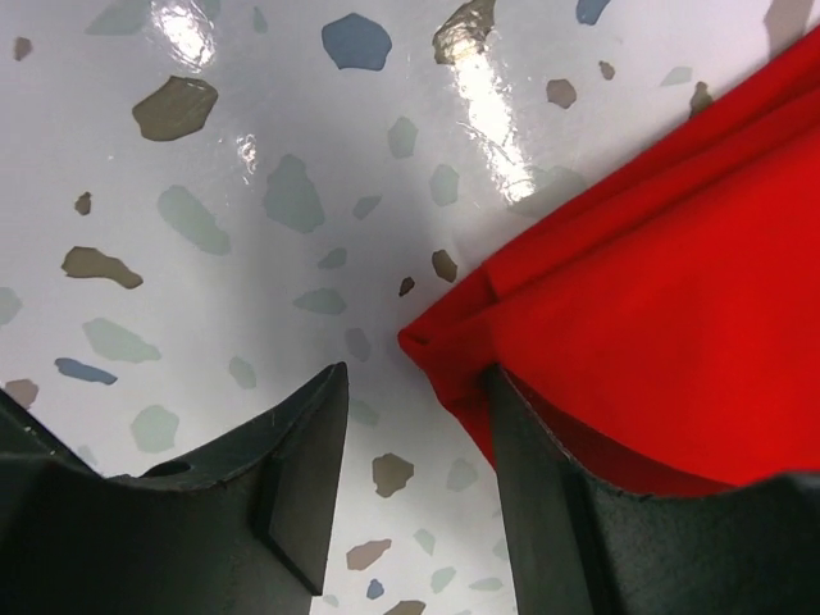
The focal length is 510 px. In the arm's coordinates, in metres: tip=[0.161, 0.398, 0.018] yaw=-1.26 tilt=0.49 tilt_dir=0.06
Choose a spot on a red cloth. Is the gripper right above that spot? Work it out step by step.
Red cloth: at (654, 308)
Where the gripper would land: (414, 369)
Gap right in the picture ~ 0.071 m
Gap up in the picture ~ 0.018 m
Picture right, in the arm's axes = (cos(yaw), sin(yaw)) = (cos(-1.26), sin(-1.26)) = (0.306, -0.952)
Picture up, in the arm's axes = (-sin(yaw), cos(yaw)) = (0.952, 0.306)
Move = gap right * picture right + gap up * picture up = 0.071 * (0.306, -0.952) + 0.018 * (0.952, 0.306) = (0.039, -0.062) m
New position = tip + move = (0.161, 0.398) + (0.039, -0.062) = (0.200, 0.336) m
Distance to move = sqrt(0.039**2 + (-0.062)**2) = 0.073 m
Lined up (within 0.02 m)? 0.073 >= 0.02, so no
